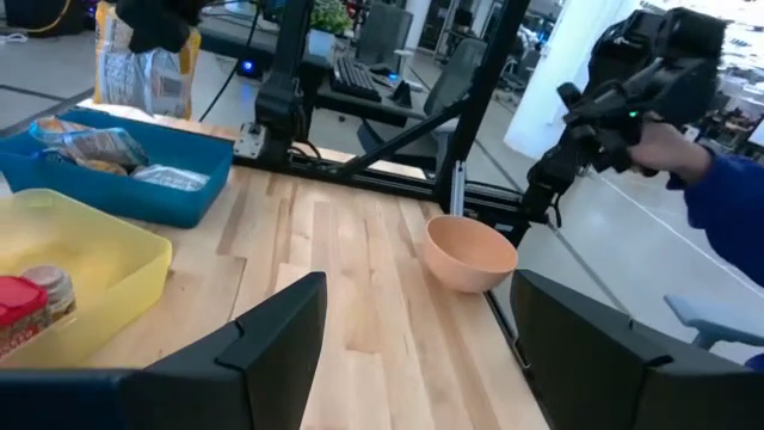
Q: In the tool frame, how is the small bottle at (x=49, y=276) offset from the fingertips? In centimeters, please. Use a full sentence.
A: It's 31.8 cm left, 11.3 cm down and 21.3 cm forward in the gripper's frame.
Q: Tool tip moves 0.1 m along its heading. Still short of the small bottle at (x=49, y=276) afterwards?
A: yes
